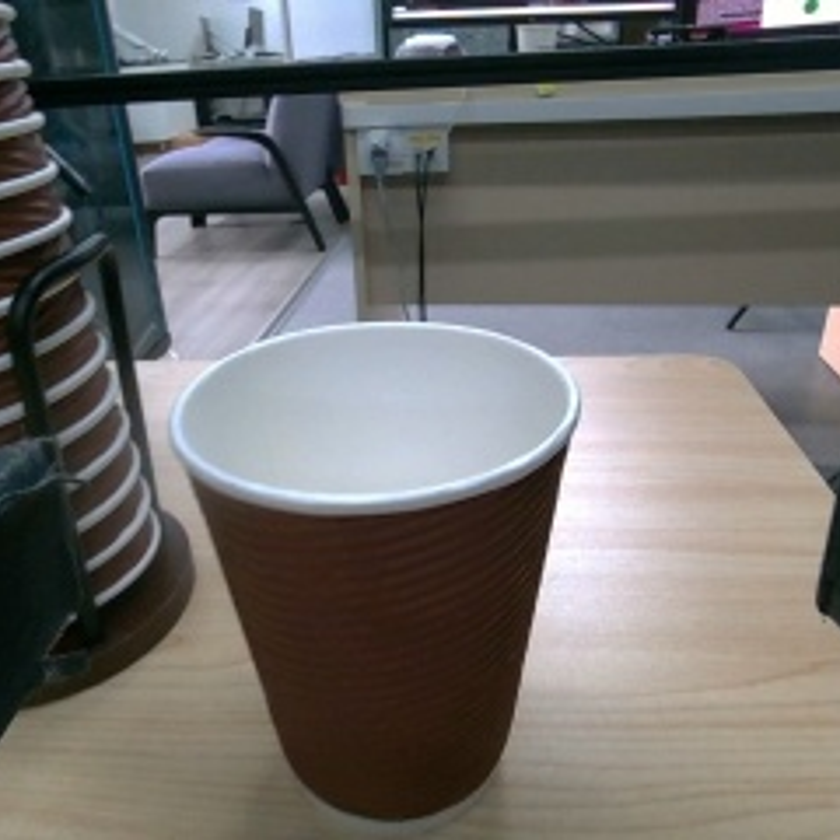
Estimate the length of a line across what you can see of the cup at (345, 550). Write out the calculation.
Physical size ≈ 12.1 cm
Opposite edges: (295, 776), (396, 325)
Apparent size = √((396 − 295)² + (776 − 325)²) = 462 px
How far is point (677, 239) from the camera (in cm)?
146.9
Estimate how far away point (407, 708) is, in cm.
16.3
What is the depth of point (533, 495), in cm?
14.6
